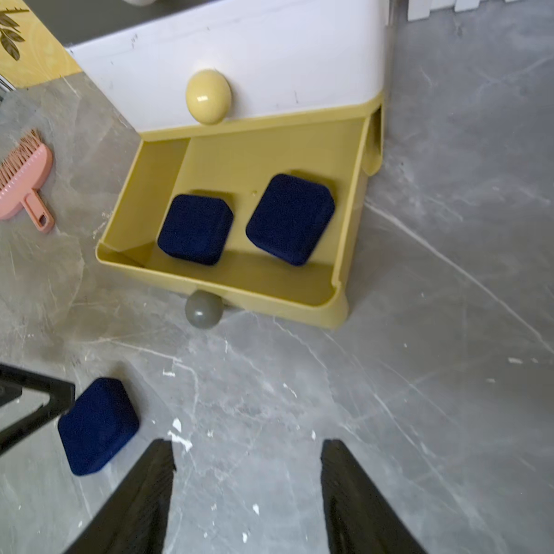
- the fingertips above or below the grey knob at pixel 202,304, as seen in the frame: below
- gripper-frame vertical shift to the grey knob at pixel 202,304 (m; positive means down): 0.03
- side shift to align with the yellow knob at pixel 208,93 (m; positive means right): -0.02
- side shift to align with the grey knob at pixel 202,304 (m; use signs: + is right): -0.03
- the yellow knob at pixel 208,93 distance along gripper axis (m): 0.15
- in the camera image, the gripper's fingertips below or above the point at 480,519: above
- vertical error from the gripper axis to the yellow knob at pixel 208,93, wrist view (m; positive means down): -0.10
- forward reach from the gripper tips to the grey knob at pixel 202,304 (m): 0.13
